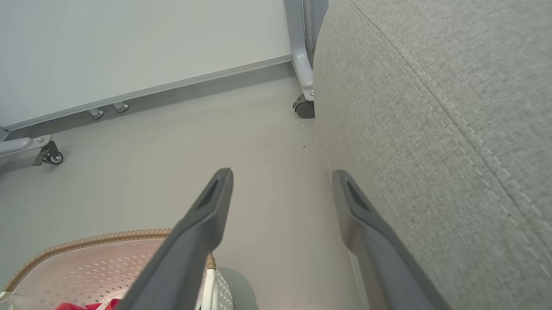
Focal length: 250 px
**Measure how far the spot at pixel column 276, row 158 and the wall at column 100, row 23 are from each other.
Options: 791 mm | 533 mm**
533 mm

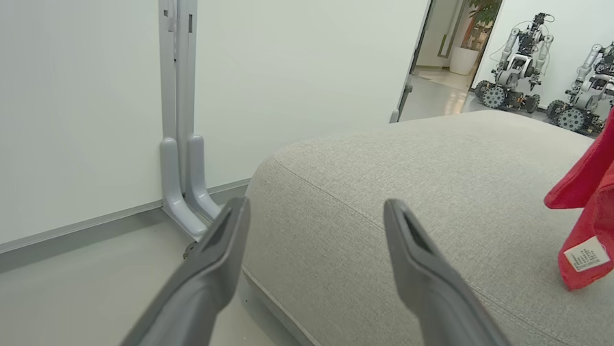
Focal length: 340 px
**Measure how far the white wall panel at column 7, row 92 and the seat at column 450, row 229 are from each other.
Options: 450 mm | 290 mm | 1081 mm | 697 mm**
697 mm

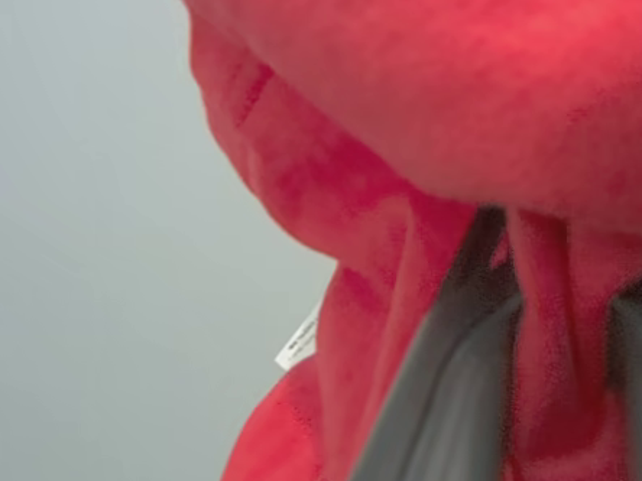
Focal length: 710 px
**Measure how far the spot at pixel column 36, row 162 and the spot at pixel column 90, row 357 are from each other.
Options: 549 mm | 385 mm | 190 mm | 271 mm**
190 mm

